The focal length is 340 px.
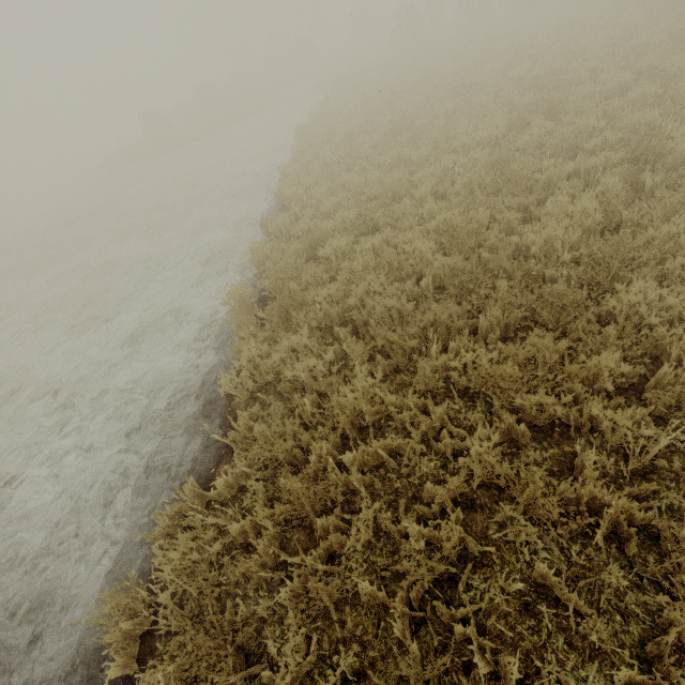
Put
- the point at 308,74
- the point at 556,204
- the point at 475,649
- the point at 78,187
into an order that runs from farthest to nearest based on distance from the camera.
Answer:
the point at 308,74
the point at 78,187
the point at 556,204
the point at 475,649

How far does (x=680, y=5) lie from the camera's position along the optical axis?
38.8 feet

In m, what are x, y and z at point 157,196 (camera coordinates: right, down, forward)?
(-8.89, -7.04, 16.50)

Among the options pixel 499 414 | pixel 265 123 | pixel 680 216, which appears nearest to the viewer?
pixel 499 414

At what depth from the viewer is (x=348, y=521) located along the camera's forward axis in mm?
3193

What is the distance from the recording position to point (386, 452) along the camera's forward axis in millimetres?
3502

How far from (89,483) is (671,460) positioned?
254 inches

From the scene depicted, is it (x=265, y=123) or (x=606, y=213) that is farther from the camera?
(x=265, y=123)

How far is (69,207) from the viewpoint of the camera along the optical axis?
21.5 metres

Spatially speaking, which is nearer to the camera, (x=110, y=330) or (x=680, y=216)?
(x=680, y=216)

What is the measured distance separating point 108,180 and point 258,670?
104ft

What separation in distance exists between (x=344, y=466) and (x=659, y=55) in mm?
12319

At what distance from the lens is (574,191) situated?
18.7 feet

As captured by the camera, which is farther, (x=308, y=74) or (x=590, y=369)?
(x=308, y=74)

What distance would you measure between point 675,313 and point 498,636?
11.0 feet

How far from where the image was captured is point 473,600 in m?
2.54

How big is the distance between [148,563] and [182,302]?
5.56 metres

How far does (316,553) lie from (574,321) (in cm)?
382

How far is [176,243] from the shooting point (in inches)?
425

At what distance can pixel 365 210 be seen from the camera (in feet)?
22.6

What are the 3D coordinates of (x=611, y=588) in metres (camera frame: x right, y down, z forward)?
(1.87, 1.71, 2.38)

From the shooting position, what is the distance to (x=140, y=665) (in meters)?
2.85
